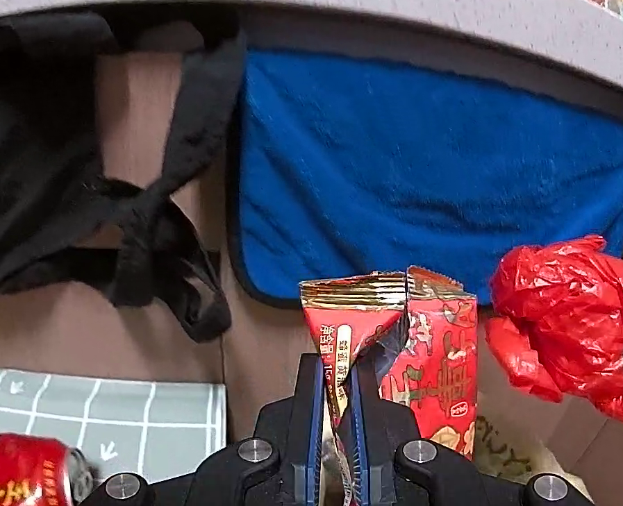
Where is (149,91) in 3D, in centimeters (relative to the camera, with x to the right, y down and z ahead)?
(-9.7, -9.5, 22.7)

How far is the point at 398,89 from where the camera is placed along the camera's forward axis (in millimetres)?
240

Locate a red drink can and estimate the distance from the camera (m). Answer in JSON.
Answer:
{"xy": [6, 479], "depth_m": 0.171}

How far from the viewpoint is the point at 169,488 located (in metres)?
0.071

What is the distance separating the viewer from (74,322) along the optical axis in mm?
291

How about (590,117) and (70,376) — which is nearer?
(590,117)

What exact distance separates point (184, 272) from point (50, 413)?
0.175 m

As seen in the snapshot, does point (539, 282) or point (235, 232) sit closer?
point (539, 282)

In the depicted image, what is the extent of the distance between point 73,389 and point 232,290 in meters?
0.162

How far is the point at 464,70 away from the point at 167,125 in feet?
0.624

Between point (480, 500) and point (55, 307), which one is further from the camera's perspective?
point (55, 307)

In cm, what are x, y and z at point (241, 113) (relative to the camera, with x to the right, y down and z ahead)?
(-4.0, -7.9, 23.1)

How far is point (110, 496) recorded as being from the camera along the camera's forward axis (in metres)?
0.062

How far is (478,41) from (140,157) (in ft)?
0.722

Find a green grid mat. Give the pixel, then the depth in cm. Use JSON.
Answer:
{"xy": [123, 410], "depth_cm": 28.8}

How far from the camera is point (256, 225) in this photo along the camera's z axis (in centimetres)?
26.4

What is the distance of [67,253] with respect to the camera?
0.262 meters

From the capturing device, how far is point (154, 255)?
0.234 meters

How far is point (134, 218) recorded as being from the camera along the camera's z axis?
20.7 centimetres

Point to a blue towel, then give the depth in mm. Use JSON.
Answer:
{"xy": [437, 168], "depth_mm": 263}
